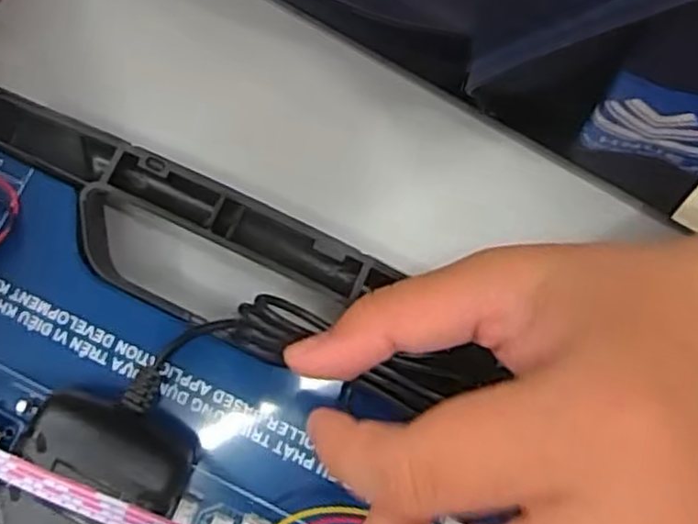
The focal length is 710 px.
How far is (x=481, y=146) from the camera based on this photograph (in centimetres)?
30.1

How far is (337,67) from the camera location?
0.295 m

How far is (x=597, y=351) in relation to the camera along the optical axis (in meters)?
0.159

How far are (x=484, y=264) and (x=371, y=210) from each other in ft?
0.344

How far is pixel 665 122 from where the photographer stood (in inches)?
9.21

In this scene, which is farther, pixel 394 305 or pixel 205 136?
pixel 205 136

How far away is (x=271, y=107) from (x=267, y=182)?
0.106 feet

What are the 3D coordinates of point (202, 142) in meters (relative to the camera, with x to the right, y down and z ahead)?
(-0.062, -0.051, 0.292)

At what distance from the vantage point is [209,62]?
0.298m

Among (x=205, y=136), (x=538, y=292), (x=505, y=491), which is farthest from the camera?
(x=205, y=136)

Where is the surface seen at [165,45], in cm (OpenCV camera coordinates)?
(-8.1, -9.6, 29.9)

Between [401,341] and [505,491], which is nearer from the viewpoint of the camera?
[505,491]

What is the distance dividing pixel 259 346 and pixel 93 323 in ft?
0.196

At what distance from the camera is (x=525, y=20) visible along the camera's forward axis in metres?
0.199

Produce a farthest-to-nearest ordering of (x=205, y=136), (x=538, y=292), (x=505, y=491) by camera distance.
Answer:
(x=205, y=136)
(x=538, y=292)
(x=505, y=491)

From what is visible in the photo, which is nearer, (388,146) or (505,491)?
(505,491)

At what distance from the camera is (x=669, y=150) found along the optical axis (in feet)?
0.840

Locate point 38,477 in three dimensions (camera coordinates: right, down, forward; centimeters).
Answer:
(-7.4, 5.0, 17.2)

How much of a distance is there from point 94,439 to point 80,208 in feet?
0.263

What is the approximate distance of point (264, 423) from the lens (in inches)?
9.71

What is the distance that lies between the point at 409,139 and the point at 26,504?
0.621 feet

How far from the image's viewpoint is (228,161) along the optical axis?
11.46 inches
